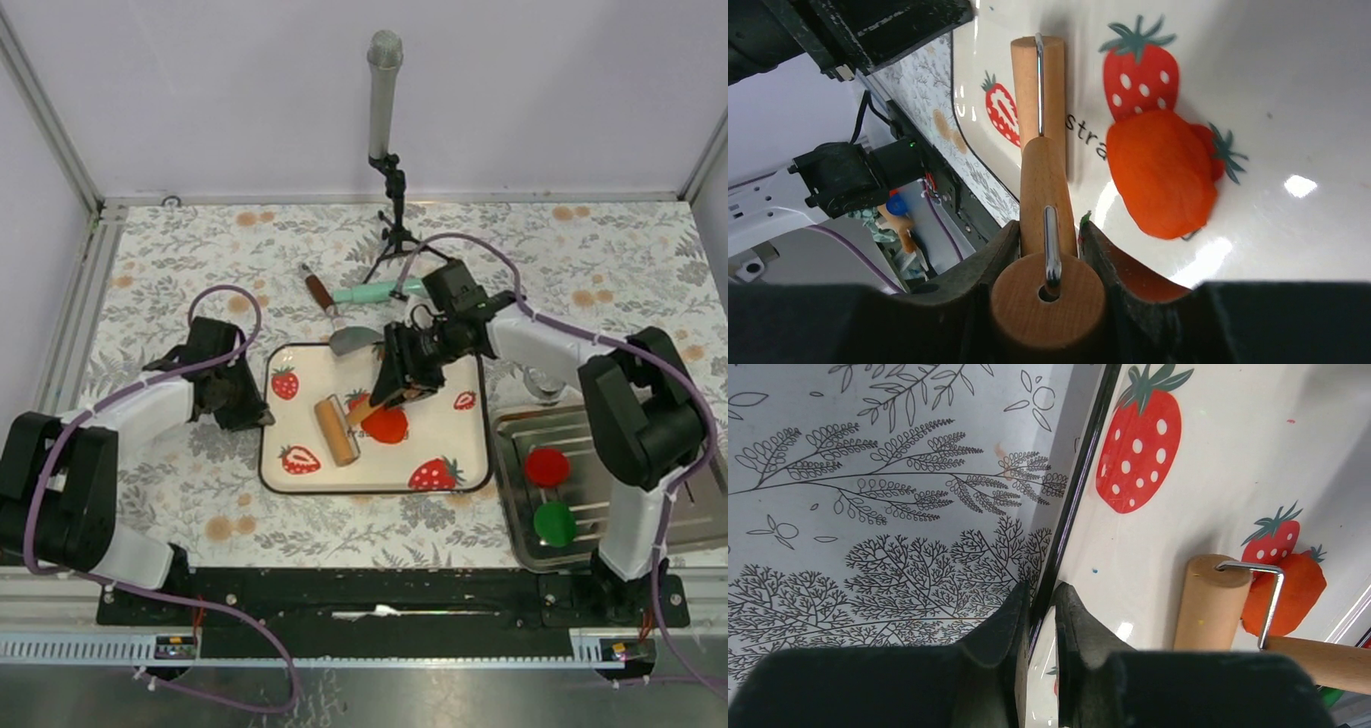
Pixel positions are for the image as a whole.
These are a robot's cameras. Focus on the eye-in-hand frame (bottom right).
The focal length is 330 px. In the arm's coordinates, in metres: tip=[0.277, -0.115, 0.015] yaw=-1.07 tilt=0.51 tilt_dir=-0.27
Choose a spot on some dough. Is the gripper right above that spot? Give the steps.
Dough: at (1297, 592)
Spot straight below the gripper: (1045, 588)
Offset right in the picture ≈ 0.178 m
Offset up in the picture ≈ -0.043 m
Picture right, in the arm's axes = (cos(yaw), sin(yaw)) = (cos(-1.07), sin(-1.07)) = (0.480, -0.877)
Picture up, in the arm's axes = (-sin(yaw), cos(yaw)) = (0.877, 0.480)
Move = offset right * picture right + offset up * picture up = 0.178 * (0.480, -0.877) + (-0.043) * (0.877, 0.480) = (0.048, -0.177) m
New position = tip + move = (0.277, -0.115) + (0.048, -0.177) = (0.325, -0.292) m
Distance to move = sqrt(0.048^2 + (-0.177)^2) = 0.183 m
Lined up (within 0.02 m)? 0.183 >= 0.02, so no
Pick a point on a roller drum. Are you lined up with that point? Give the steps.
Roller drum: at (1210, 603)
Spot straight below the gripper: (1045, 588)
Offset right in the picture ≈ 0.085 m
Offset up in the picture ≈ -0.018 m
Picture right, in the arm's axes = (cos(yaw), sin(yaw)) = (cos(-1.07), sin(-1.07)) = (0.480, -0.877)
Picture up, in the arm's axes = (-sin(yaw), cos(yaw)) = (0.877, 0.480)
Move = offset right * picture right + offset up * picture up = 0.085 * (0.480, -0.877) + (-0.018) * (0.877, 0.480) = (0.025, -0.083) m
New position = tip + move = (0.277, -0.115) + (0.025, -0.083) = (0.302, -0.198) m
Distance to move = sqrt(0.025^2 + (-0.083)^2) = 0.087 m
Lined up (within 0.02 m)? 0.087 >= 0.02, so no
